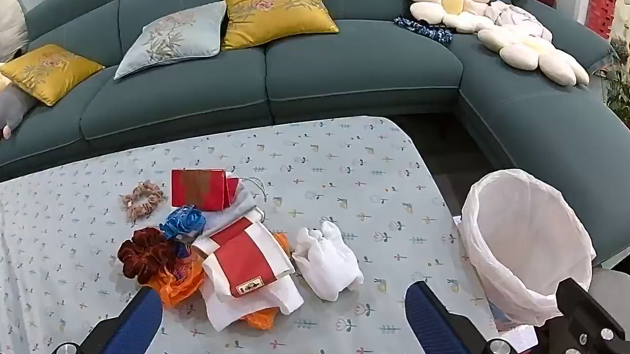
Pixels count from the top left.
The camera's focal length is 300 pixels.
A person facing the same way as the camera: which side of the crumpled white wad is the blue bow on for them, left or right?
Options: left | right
left
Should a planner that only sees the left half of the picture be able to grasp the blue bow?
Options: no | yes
yes
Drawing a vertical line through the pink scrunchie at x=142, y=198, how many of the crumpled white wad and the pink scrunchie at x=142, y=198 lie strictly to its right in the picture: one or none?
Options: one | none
one
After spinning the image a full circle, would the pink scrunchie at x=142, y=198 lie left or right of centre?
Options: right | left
left
